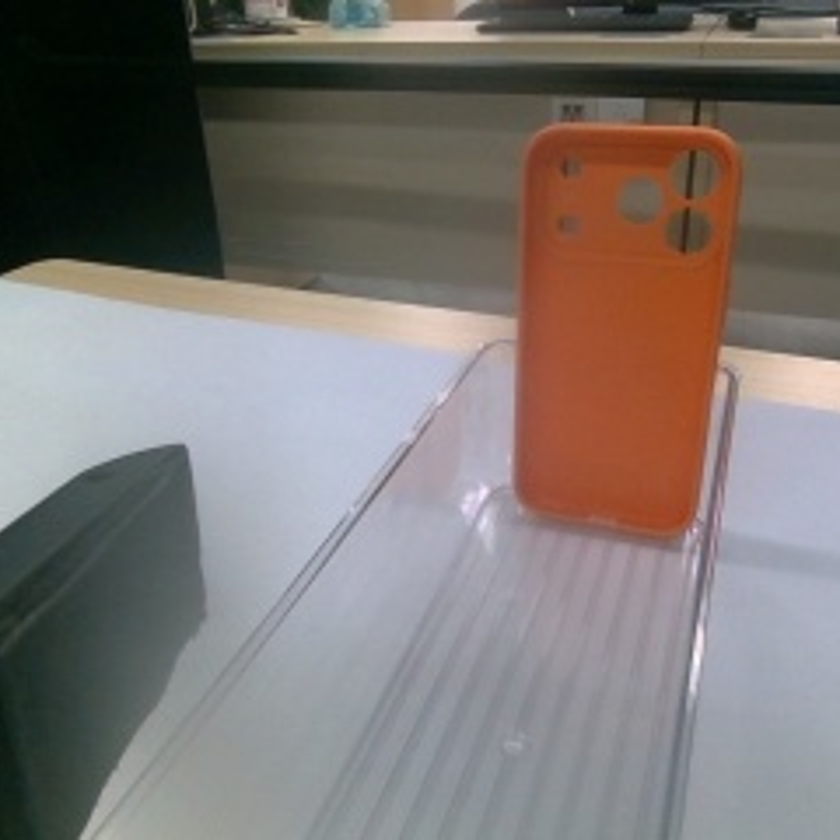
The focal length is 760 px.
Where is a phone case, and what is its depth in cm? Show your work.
Location: (624, 330)
Edge pixels: (618, 529), (633, 123)
Span in pixels = sqrt((633 - 618)^2 + (529 - 123)^2) = 406 px
True span ≈ 15.4 cm
Distance = focal length * true span / span in pixels = 760 * 15.4 / 406 = 28.8 cm
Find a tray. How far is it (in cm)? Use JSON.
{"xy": [540, 684], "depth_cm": 24.9}
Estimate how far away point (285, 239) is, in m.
1.759
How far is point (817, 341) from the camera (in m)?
1.685
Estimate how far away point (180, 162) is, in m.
1.350
